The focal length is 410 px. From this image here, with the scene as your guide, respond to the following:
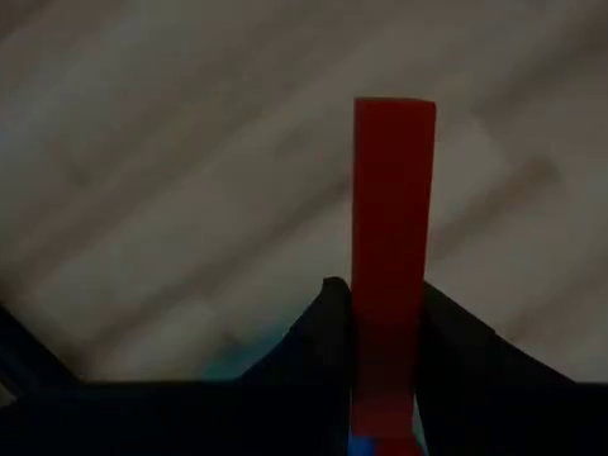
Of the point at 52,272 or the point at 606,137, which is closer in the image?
the point at 606,137

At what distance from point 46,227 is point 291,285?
0.15 meters

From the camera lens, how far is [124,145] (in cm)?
24.9

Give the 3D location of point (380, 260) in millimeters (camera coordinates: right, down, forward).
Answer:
(15, 6, 80)

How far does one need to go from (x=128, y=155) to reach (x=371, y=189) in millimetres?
212

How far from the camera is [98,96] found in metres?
0.24

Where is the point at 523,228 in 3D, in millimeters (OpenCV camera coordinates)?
(140, 0, 248)

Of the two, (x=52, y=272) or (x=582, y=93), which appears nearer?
(x=582, y=93)

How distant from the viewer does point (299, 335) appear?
73 mm

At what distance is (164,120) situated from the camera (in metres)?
0.24

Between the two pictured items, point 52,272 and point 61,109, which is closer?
point 61,109

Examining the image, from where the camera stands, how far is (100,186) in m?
0.26

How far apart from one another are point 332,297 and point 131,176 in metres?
0.20

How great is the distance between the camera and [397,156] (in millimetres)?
73

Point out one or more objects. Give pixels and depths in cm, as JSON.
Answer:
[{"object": "long red block", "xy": [393, 228], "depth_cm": 7.7}]

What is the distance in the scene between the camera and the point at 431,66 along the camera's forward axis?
23.1 cm

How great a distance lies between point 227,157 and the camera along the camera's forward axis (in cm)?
24.8

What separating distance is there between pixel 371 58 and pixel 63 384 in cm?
27.8
